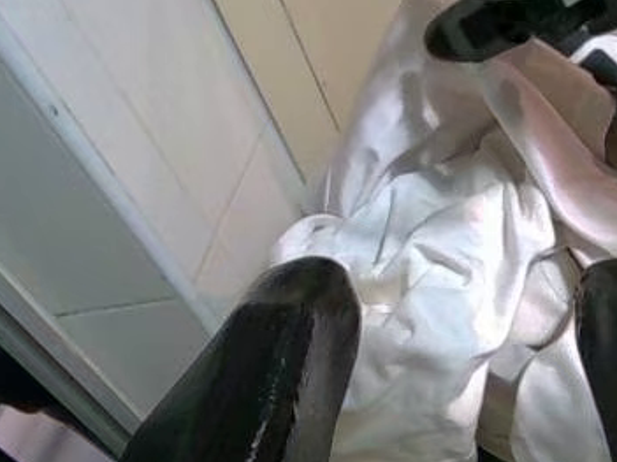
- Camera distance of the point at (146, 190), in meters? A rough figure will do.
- Roughly 0.54 meters from the viewpoint.
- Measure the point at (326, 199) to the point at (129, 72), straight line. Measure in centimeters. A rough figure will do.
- Best guess: 21 centimeters.
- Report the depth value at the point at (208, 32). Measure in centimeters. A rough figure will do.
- Roughly 65 centimeters from the viewpoint.
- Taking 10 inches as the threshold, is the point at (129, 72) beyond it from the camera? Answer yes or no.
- Yes.
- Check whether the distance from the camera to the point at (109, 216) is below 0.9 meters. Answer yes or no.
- Yes.
